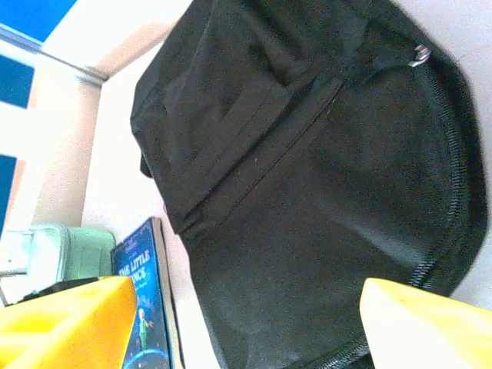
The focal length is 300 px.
Toward the book near (139, 257), the bag near (304, 130) must move in the image in this vertical direction: down.
Direction to move the gripper sideways, toward the bag near (304, 130): right.
In order to be centred horizontally, the book near (139, 257) would have to be shifted to the right.
Pushing the bag near (304, 130) to the book near (139, 257) moves it, in depth from the camera, farther
